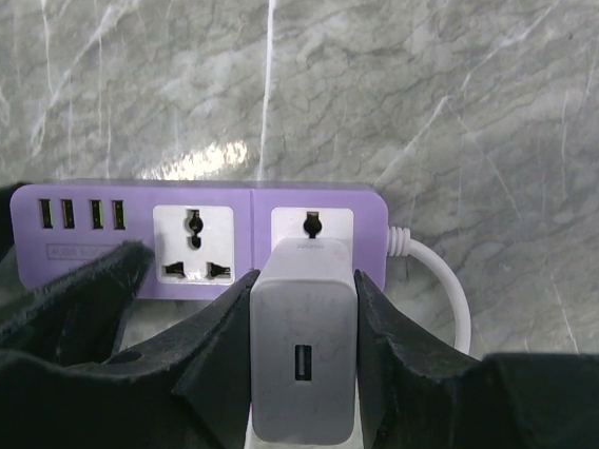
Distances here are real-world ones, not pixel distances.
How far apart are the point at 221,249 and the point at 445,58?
0.437 ft

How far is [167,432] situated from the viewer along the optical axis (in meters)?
0.06

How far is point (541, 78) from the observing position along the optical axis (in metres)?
0.19

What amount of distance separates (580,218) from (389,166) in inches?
3.80

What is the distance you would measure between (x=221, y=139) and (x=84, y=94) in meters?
0.07

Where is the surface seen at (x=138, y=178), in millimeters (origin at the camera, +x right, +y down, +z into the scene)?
(-78, -22, 207)

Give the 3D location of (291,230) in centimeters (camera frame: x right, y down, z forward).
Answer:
(-0.3, 0.2, 17.2)

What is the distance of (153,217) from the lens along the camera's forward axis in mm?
175

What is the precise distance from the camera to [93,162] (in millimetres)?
207

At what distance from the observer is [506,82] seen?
7.41 inches

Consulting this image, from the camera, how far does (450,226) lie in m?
0.20

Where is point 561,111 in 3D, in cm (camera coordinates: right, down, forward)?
(12.3, -5.3, 18.8)

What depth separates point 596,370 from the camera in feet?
0.10

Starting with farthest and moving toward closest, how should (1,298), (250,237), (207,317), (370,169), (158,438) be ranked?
1. (1,298)
2. (370,169)
3. (250,237)
4. (207,317)
5. (158,438)

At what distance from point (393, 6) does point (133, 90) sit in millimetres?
128

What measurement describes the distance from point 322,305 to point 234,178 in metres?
0.10

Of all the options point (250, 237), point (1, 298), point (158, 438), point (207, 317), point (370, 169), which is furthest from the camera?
point (1, 298)

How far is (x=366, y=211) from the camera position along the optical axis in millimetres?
168

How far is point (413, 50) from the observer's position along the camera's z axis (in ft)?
0.62

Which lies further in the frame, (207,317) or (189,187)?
(189,187)

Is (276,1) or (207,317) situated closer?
(207,317)

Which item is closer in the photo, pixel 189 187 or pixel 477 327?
pixel 189 187

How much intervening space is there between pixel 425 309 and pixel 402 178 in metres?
0.07
